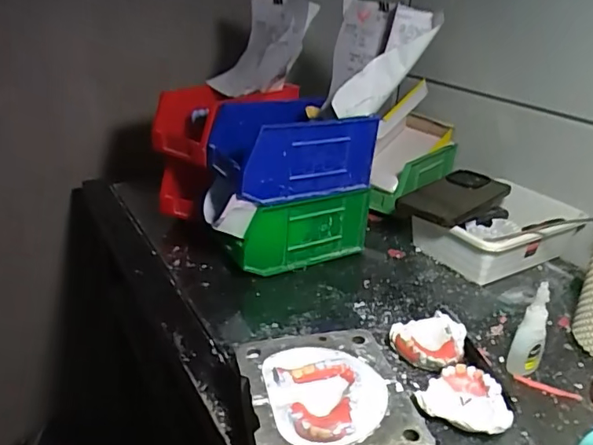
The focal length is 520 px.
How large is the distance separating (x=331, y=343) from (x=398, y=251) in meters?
0.251

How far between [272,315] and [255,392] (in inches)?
5.86

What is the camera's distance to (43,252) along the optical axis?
3.190 feet

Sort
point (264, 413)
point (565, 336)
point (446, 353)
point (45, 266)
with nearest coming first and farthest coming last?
point (264, 413) → point (446, 353) → point (565, 336) → point (45, 266)

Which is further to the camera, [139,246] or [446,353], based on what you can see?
[139,246]

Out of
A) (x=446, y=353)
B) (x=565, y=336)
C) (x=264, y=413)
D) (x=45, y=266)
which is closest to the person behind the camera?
(x=264, y=413)

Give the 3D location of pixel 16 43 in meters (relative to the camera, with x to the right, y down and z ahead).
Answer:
(-0.477, -0.305, 0.889)

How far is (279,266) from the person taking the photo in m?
0.583

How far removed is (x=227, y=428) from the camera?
39.2 cm

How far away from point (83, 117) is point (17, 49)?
155 millimetres

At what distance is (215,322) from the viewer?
50.6 cm

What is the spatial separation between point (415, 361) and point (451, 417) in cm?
5.9

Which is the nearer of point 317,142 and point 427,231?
point 317,142

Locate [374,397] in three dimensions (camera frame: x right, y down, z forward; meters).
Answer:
(0.056, 0.125, 0.372)

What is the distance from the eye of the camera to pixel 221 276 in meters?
0.576

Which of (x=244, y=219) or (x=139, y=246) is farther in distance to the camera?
(x=139, y=246)

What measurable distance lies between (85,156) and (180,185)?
417 millimetres

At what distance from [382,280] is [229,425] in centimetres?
25.6

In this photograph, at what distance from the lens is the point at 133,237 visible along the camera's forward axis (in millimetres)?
651

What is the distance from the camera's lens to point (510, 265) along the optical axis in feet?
1.956

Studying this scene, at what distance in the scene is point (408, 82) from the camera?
725 millimetres

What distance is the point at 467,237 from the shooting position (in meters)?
0.564

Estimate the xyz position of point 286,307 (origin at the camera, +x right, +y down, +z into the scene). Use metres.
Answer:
(-0.010, 0.086, 0.530)
